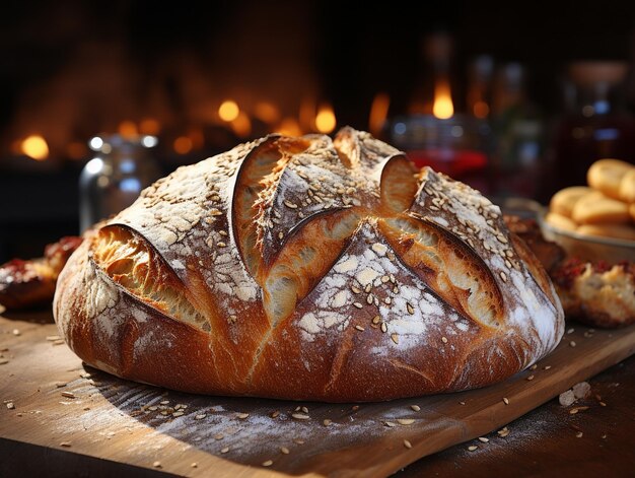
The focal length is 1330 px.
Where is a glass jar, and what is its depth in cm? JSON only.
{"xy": [115, 176], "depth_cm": 99.2}
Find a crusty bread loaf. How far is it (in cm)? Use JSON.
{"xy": [309, 278], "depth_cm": 71.4}
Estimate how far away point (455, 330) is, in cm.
71.0
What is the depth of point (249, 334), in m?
0.70
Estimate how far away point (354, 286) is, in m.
0.70
